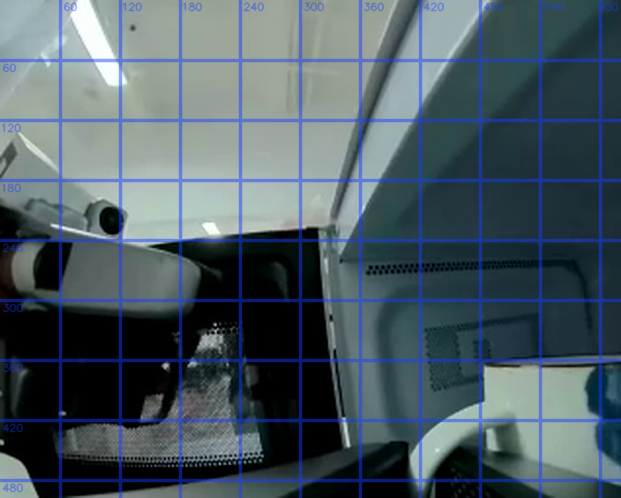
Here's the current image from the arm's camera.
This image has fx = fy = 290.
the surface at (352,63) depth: 293cm.
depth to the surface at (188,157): 360cm.
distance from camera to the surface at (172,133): 362cm.
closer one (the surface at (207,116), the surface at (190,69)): The surface at (190,69).
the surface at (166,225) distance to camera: 352cm.
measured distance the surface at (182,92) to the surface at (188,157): 72cm.
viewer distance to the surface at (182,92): 337cm.
